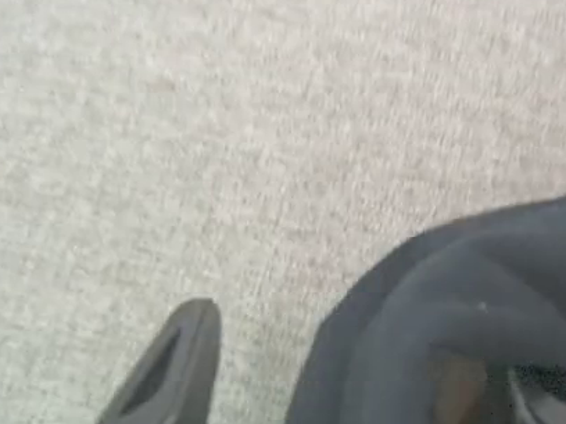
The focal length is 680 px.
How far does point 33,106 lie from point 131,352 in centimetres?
6.3

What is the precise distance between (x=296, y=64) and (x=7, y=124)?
0.064m

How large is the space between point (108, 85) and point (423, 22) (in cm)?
7.3

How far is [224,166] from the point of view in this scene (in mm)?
147

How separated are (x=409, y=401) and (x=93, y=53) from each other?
0.115 metres

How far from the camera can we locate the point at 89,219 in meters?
0.146

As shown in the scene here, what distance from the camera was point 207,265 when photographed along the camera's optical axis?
138 mm

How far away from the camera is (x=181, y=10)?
0.168m

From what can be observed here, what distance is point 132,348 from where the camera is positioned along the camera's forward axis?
13.3 centimetres

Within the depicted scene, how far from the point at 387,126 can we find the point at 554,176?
3.7cm

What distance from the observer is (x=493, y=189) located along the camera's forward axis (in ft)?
0.453

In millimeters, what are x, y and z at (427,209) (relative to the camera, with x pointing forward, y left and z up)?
(137, -29, 0)

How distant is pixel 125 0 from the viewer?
17.2 centimetres

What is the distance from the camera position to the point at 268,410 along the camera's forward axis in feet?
0.411

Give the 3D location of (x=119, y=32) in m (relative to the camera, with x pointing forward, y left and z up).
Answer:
(0.167, 0.038, 0.042)

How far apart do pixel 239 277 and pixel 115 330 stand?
2.5cm

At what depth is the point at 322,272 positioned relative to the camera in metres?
0.135

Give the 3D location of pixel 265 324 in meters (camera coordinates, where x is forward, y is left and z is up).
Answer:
(0.132, 0.003, -0.022)
